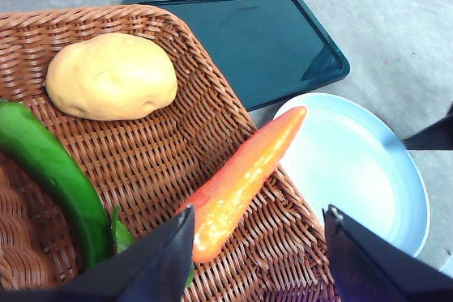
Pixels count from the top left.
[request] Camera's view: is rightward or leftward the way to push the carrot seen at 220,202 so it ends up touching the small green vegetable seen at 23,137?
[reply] leftward
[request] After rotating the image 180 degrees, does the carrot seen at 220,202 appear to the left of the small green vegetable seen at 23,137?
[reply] yes
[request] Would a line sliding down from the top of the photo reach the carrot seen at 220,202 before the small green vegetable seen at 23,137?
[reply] no
